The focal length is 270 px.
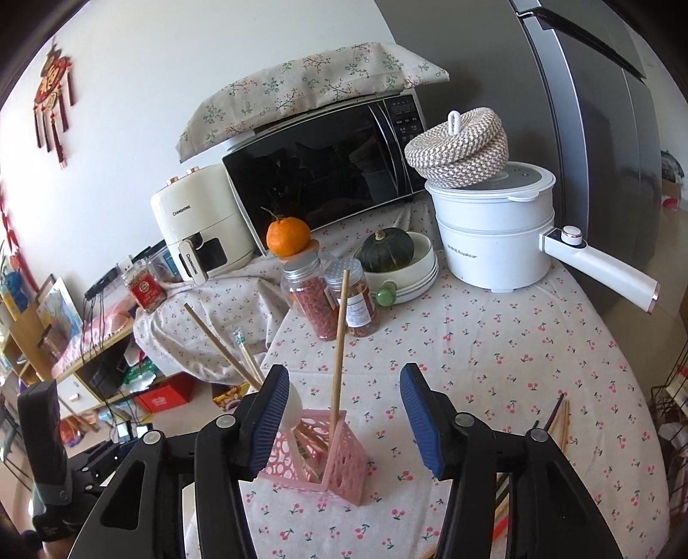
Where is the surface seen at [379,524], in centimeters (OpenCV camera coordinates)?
(3.4, 22.2, 19.5)

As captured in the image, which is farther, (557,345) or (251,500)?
(557,345)

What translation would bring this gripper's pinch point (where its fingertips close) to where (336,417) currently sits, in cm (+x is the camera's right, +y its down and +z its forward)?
(-0.9, 6.1, 8.1)

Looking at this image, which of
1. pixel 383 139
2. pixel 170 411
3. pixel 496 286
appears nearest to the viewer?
pixel 496 286

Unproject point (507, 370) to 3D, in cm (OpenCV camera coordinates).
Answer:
(20.7, 8.7, 28.7)

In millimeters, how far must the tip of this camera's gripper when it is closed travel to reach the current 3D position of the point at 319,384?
269

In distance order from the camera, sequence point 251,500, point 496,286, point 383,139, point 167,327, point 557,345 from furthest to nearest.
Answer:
point 167,327, point 383,139, point 496,286, point 557,345, point 251,500

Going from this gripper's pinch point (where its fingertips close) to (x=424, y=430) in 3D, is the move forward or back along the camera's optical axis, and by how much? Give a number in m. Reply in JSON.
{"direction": "back", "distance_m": 0.049}

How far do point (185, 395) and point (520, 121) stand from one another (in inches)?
53.86

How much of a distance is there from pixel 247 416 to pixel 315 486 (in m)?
0.130

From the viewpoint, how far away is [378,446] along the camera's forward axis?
0.274 metres

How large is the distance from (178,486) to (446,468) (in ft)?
0.286

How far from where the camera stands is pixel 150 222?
747 mm

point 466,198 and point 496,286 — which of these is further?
point 496,286

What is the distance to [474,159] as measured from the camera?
0.955 feet

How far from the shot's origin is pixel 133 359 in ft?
2.375

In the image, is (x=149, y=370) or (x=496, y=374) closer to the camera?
(x=496, y=374)

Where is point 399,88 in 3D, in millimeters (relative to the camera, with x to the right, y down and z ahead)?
(114, -453, 418)

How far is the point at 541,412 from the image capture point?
22.2cm

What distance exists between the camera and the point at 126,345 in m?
0.773

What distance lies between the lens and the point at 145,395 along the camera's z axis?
0.820 m

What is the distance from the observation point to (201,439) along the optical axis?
2.61 inches

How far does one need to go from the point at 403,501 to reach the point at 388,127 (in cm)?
64.1

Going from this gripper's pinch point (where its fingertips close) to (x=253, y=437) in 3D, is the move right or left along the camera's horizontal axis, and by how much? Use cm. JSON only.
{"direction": "left", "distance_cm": 3.1}

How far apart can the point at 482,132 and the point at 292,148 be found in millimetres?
370

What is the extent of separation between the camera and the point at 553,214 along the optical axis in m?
0.311

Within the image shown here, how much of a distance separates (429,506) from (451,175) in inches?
15.75
